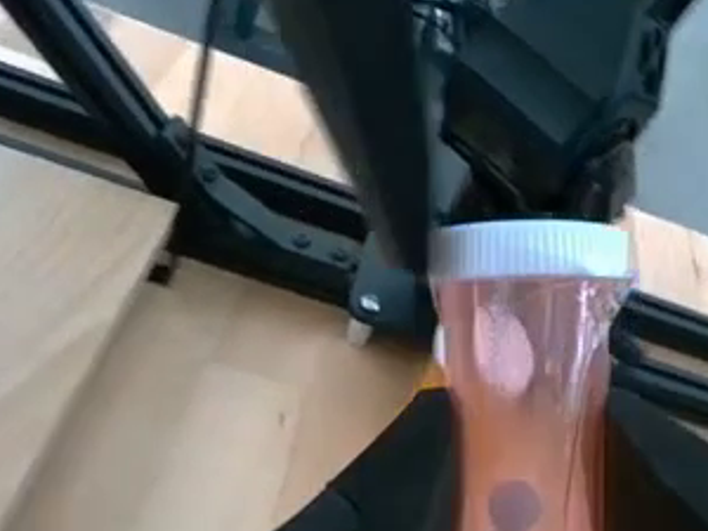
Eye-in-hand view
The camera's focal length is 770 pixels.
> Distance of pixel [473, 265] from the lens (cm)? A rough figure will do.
9 cm
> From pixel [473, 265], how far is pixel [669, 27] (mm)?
263 mm
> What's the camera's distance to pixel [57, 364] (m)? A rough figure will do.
0.28 m
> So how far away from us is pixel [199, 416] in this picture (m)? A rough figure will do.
0.33 m
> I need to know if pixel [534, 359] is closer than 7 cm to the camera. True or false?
False
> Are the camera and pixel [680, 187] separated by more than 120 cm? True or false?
True
